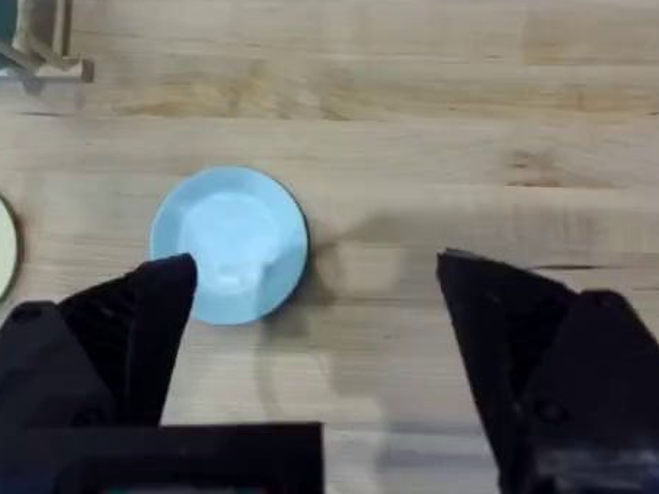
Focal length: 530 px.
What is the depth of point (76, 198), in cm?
40.0
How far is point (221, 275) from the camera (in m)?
0.385
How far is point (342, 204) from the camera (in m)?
0.391
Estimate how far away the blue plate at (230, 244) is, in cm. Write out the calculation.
Actual size ≈ 11.6 cm
Edge pixels: (185, 179), (280, 305)
Size in pixels = √((280 − 185)² + (305 − 179)²) = 158 px
Depth = focal length × actual size / size in pixels = 530 × 11.6 / 158 = 38.9 cm
